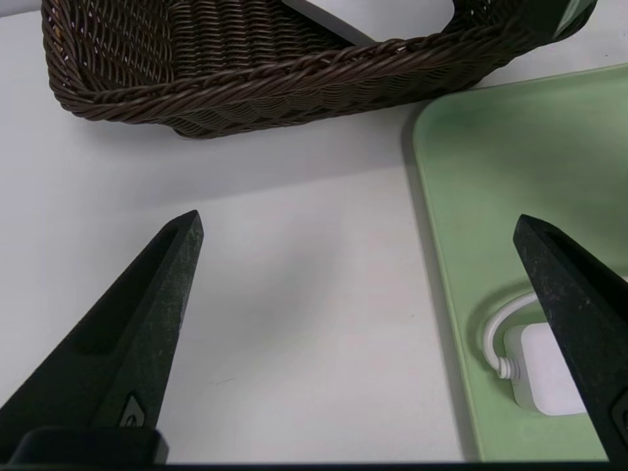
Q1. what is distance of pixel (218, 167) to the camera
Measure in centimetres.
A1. About 31.9 cm

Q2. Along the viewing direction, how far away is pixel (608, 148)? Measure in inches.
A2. About 11.0 in

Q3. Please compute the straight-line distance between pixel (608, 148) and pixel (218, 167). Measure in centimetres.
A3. About 27.6 cm

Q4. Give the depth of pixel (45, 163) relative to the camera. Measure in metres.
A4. About 0.342 m

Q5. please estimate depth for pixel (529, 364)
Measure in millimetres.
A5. About 222 mm

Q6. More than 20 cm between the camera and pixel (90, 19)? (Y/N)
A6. Y

